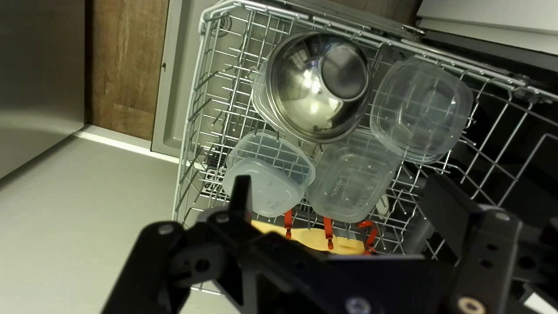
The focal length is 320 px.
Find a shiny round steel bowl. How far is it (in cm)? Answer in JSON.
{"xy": [311, 93], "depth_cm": 48.8}
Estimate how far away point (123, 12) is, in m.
1.207
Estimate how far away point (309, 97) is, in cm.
49.2
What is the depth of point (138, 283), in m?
0.084
